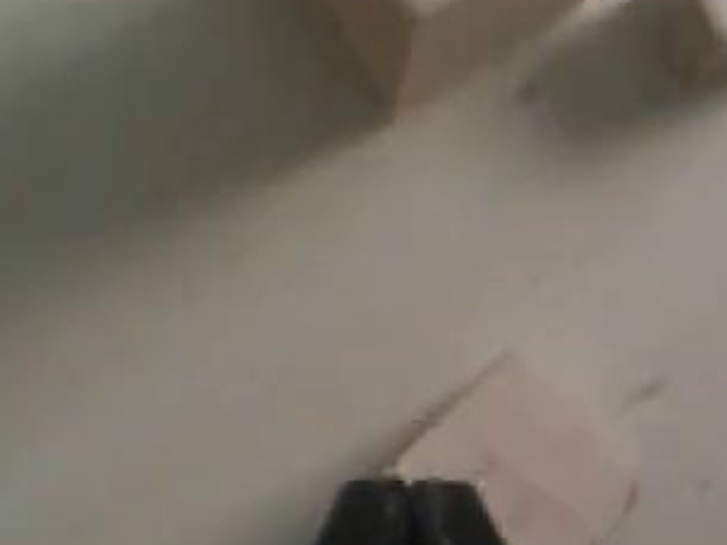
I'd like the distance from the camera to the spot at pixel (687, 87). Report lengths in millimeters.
377 millimeters

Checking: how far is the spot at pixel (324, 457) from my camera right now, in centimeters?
33.6 centimeters

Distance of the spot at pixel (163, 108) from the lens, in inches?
14.3 inches

